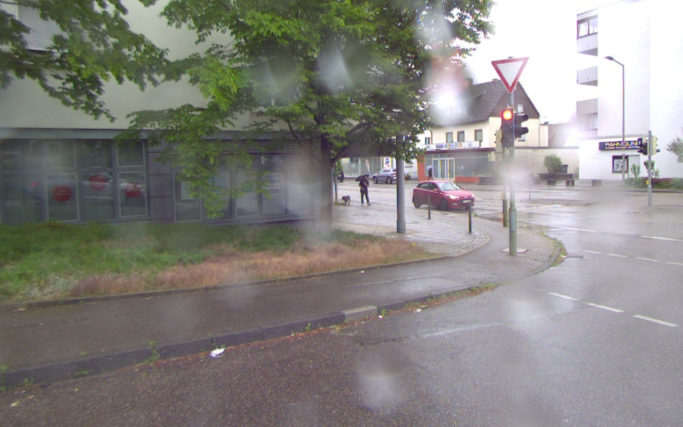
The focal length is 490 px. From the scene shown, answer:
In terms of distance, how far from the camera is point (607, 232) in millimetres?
14107

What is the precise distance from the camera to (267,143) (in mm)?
10353

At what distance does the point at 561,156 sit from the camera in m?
50.7

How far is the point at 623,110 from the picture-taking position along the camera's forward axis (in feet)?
127

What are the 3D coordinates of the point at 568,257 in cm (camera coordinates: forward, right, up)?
(1040, 498, -93)

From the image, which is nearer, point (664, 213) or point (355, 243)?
point (355, 243)

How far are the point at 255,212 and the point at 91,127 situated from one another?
4.13 m

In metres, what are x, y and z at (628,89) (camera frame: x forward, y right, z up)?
(38.29, 23.80, 9.83)

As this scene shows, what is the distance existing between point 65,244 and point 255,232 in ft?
11.4

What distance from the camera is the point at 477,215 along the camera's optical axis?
64.8 feet

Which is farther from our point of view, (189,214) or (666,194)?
(666,194)

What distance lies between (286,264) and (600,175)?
38.5 meters

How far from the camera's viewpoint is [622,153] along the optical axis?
3939 centimetres

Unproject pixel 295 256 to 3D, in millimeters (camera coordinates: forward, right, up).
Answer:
(7660, -704, -641)

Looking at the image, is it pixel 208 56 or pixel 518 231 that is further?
pixel 518 231

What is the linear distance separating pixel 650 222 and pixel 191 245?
14.6 metres

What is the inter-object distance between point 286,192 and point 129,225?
428 centimetres

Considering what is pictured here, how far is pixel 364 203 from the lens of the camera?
2627cm

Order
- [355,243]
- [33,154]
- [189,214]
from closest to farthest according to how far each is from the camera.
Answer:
[355,243] → [33,154] → [189,214]

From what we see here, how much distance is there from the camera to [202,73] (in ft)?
22.0

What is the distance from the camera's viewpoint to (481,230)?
14210 millimetres

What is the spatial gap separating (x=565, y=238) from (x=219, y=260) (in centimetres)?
1010

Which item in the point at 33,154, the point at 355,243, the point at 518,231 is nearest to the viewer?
the point at 355,243
